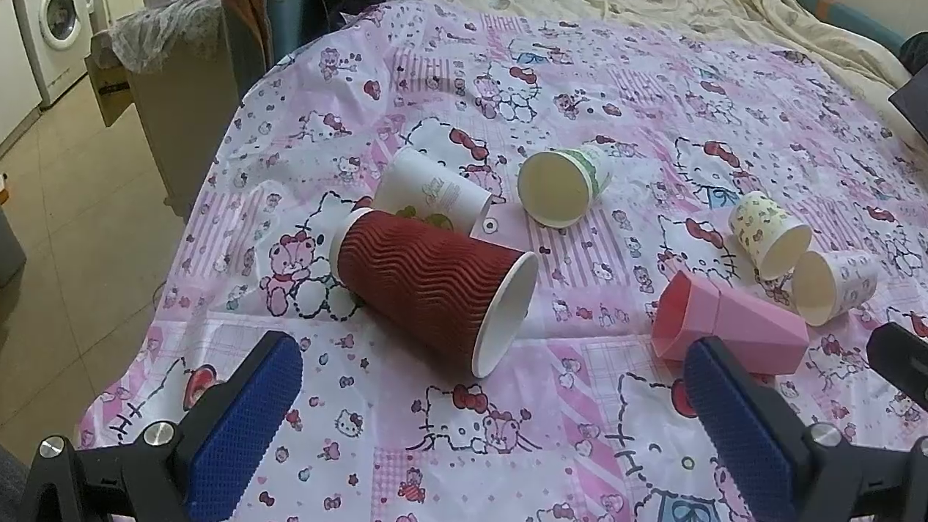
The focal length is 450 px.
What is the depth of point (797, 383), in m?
0.289
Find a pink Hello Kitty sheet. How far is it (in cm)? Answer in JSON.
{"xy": [551, 517], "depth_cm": 20.3}
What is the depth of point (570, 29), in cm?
84.6
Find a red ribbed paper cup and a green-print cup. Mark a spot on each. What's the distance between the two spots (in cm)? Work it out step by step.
Red ribbed paper cup: at (457, 292), depth ≈ 25.4 cm
Green-print cup: at (559, 182), depth ≈ 39.1 cm
Difference in the image plane ≈ 10.5 cm
Depth difference = 39.1 - 25.4 = 13.7 cm
Distance = √(difference in the image plane² + depth difference²) = √(10.5² + 13.7²) = 17.3 cm
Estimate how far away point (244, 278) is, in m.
0.310
